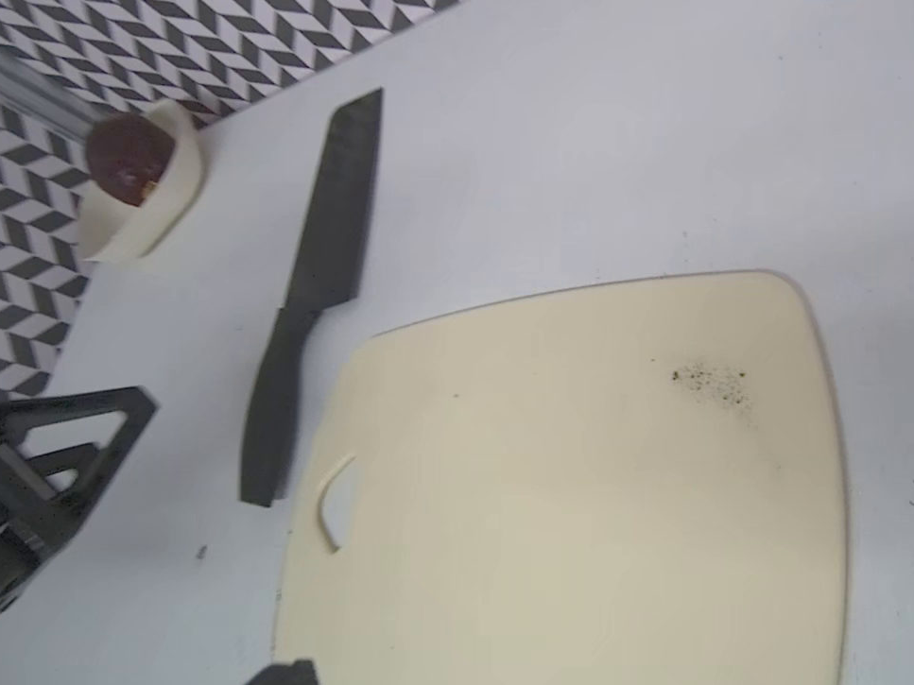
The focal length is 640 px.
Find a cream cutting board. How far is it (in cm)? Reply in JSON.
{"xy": [587, 533], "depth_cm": 26.2}
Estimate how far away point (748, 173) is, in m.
0.292
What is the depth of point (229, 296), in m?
0.463
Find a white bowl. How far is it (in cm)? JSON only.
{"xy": [175, 194], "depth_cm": 54.3}
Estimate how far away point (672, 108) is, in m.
0.329
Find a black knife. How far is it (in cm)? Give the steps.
Pixel: (326, 249)
Edges: (258, 506), (377, 89)
Size in the image = √((377 − 258)² + (506 − 89)²) = 434 px
Actual size ≈ 27.8 cm
Distance from the camera = focal length × actual size / size in the image = 640 × 27.8 / 434 = 41.0 cm
